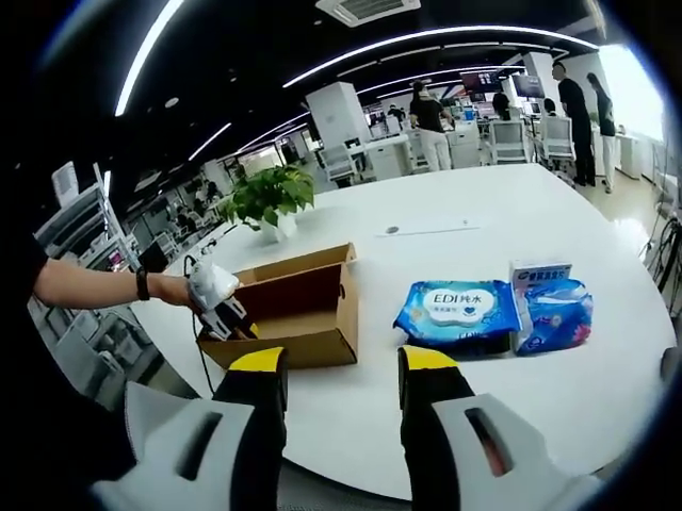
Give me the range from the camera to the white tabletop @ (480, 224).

I'd say 50.3 centimetres.

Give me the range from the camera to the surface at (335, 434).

I'd say 22.0 centimetres.

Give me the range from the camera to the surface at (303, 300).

I'd say 46.3 centimetres.

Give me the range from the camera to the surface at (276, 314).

I'd say 47.7 centimetres.

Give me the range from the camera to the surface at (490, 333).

I'd say 22.6 centimetres.

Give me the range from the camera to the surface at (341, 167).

I'd say 328.4 centimetres.

